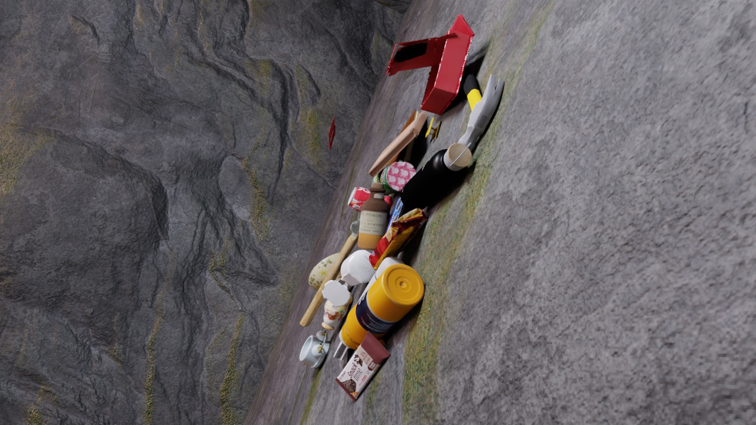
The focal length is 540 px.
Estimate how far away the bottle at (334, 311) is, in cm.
141.2
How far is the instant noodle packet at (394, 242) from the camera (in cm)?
105.1
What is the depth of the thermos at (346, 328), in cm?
107.0
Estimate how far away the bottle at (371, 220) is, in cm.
127.4
